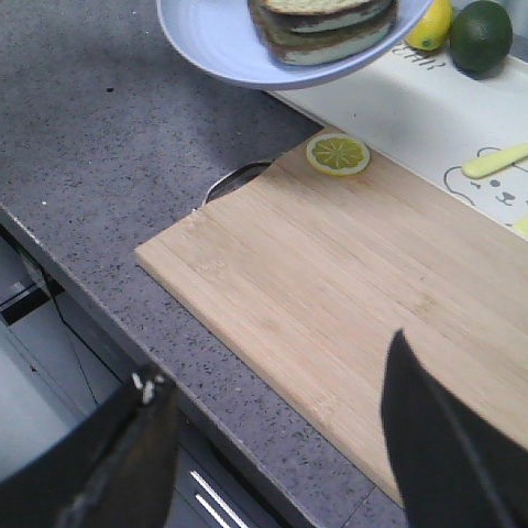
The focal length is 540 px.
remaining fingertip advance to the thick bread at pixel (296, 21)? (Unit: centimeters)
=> 33.8 cm.
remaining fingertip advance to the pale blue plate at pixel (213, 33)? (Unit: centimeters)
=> 39.8 cm.
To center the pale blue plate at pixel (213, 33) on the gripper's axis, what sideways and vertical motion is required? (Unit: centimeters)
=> 4.9 cm to the left, 8.2 cm up.
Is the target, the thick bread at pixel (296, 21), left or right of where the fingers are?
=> Right.
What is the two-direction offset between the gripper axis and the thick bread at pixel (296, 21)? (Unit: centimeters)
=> 1.8 cm to the right, 8.9 cm up.
